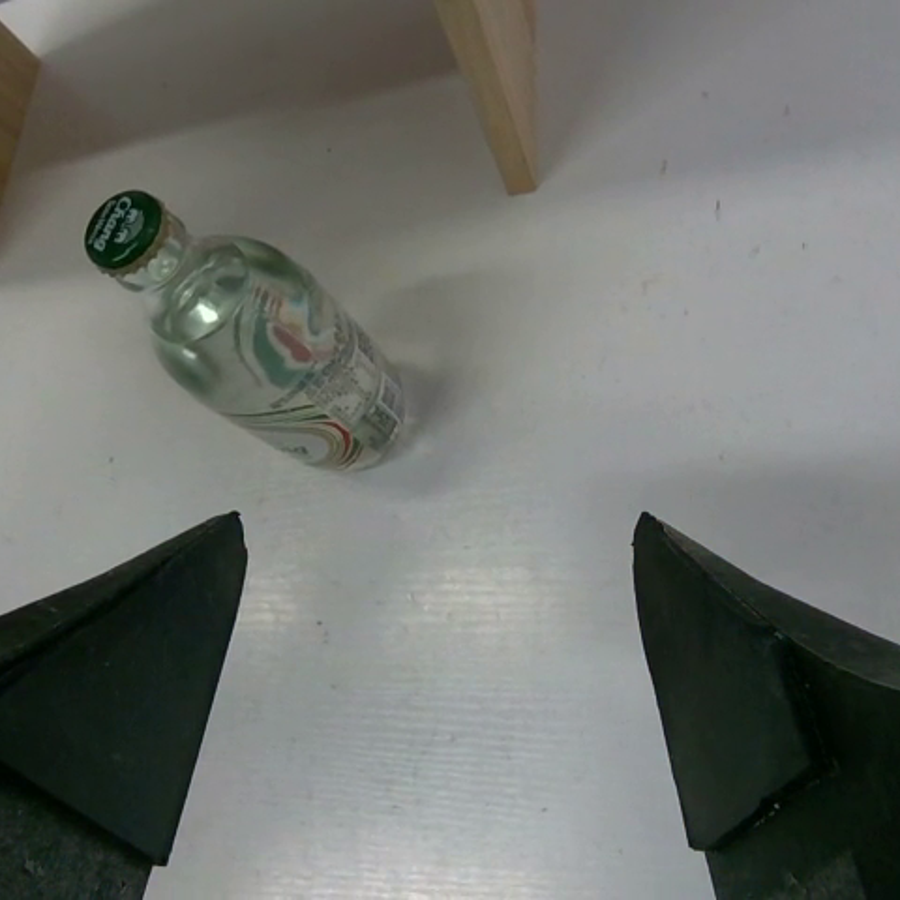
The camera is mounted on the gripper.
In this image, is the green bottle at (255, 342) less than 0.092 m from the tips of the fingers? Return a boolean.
false
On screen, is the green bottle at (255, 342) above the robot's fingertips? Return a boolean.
true
